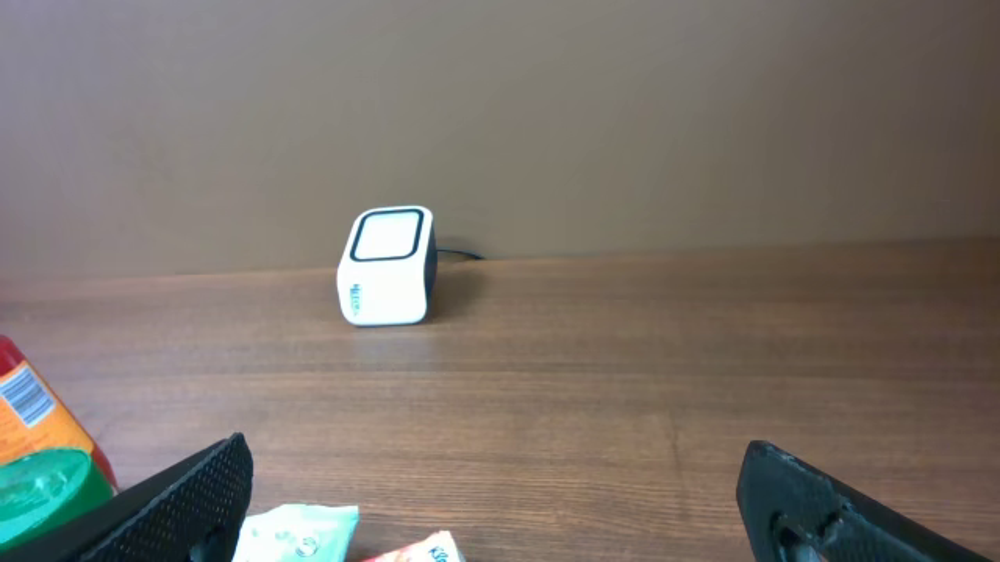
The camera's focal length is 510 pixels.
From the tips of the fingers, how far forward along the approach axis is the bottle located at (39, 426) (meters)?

0.149 meters

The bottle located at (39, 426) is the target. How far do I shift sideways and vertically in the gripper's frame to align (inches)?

10.1 inches left; 4.8 inches down

